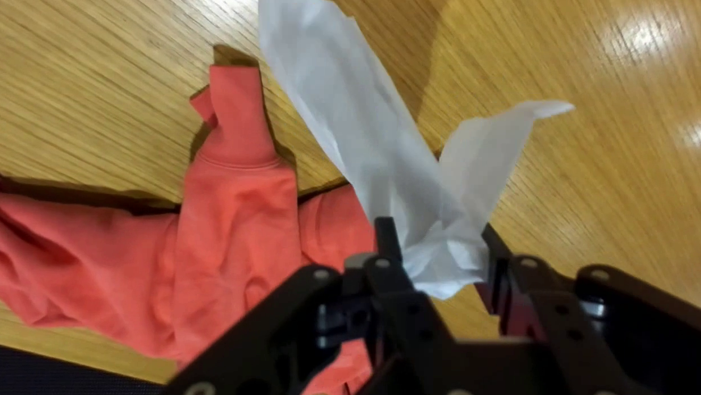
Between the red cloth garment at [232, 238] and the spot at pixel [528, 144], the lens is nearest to the red cloth garment at [232, 238].
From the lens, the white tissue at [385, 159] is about 0.176 m away.
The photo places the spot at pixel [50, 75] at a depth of 0.300 m.
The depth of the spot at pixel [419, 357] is 0.080 m.
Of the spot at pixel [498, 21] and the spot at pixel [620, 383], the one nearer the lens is the spot at pixel [620, 383].
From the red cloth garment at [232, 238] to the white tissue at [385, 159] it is 0.225 m.
